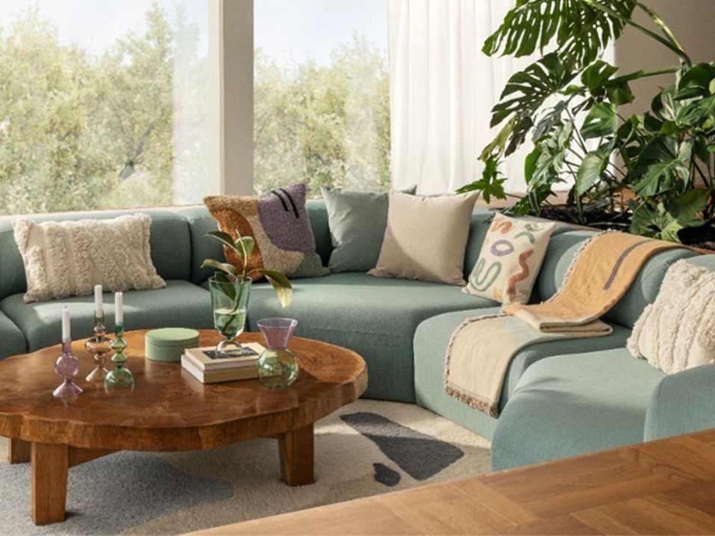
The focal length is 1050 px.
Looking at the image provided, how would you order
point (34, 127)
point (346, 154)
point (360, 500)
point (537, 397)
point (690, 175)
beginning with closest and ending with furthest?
point (360, 500)
point (537, 397)
point (690, 175)
point (34, 127)
point (346, 154)

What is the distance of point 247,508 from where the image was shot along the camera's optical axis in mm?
3036

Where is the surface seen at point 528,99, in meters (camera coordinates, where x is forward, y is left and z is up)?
(4.93, -0.80, 0.79)

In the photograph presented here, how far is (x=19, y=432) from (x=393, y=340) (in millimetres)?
1666

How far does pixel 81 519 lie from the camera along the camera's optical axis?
295 cm

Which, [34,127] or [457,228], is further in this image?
[34,127]

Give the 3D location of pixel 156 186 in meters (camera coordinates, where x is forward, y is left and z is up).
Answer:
(6.26, 1.20, 0.49)

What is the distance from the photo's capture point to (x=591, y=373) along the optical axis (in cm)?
316

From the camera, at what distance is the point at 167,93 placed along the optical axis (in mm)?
6122

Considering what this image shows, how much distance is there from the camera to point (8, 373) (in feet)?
10.6

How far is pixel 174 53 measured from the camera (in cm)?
608

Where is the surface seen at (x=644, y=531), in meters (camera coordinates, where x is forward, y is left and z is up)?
(1.36, -0.37, -0.34)

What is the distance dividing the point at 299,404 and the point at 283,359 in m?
0.22

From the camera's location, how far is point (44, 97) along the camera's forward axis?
234 inches

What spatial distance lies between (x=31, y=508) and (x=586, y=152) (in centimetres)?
268

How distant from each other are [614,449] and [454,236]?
3.03 metres

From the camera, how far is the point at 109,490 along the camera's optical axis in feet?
10.3

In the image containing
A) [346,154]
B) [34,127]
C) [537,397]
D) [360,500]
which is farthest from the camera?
[346,154]

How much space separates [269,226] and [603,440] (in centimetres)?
241

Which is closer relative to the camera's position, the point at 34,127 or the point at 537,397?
the point at 537,397

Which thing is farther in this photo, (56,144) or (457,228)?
(56,144)

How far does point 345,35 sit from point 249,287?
376cm

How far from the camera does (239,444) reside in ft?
11.7
